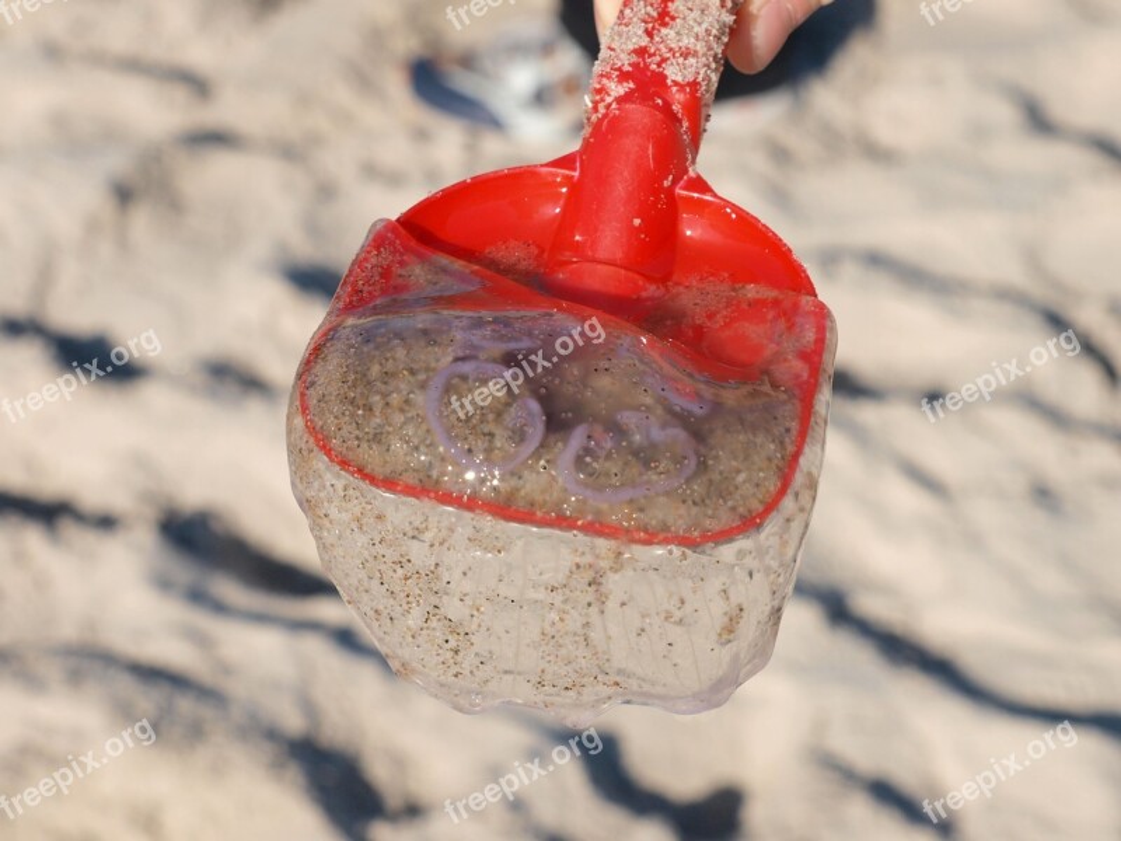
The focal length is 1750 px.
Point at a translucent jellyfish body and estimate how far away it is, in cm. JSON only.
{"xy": [558, 480], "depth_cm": 40.7}
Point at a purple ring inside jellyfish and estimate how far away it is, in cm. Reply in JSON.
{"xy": [608, 445], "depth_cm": 41.1}
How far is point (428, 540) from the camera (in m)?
0.414
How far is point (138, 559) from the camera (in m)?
0.586
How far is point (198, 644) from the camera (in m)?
0.566
